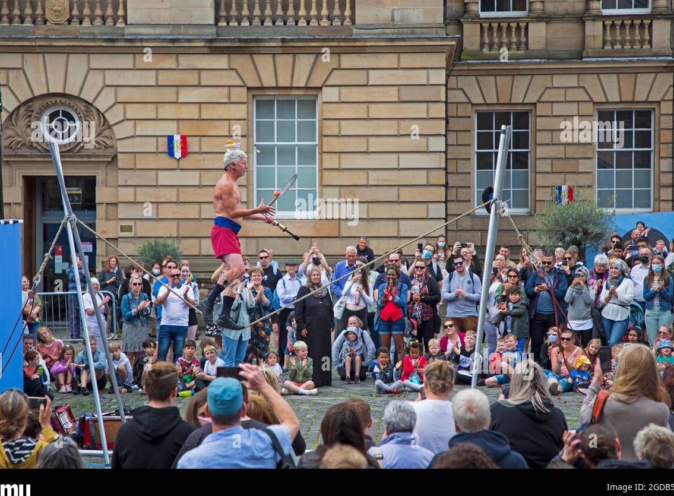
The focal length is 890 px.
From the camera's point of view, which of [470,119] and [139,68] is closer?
[139,68]

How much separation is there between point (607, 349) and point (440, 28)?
12.9 metres

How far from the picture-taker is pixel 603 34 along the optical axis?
21.5 meters

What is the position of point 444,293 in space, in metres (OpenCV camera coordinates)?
(1.61, 0.69, 13.32)

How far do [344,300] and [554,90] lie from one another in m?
11.4

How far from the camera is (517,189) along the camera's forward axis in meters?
22.2

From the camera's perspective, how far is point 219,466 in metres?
4.16

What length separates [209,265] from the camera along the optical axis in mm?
18741

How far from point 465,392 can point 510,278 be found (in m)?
7.62

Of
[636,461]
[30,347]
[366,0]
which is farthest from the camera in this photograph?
[366,0]

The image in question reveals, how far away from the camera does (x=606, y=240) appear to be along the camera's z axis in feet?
61.5

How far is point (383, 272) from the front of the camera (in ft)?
48.5

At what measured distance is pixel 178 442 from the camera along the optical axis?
5011mm

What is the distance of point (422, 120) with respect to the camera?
1868 centimetres

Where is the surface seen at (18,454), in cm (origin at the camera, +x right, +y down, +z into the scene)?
(-186, 121, 516)

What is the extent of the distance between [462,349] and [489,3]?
40.8ft

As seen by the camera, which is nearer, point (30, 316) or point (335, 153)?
point (30, 316)

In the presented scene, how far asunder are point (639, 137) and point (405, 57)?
7.08 meters

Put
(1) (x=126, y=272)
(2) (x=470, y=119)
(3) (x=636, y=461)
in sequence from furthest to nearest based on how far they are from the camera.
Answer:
(2) (x=470, y=119) → (1) (x=126, y=272) → (3) (x=636, y=461)

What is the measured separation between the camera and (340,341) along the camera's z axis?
12369 mm

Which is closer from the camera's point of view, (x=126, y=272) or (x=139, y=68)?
(x=126, y=272)

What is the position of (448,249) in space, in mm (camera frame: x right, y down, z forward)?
(2596, 41, 20628)

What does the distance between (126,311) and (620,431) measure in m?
8.47
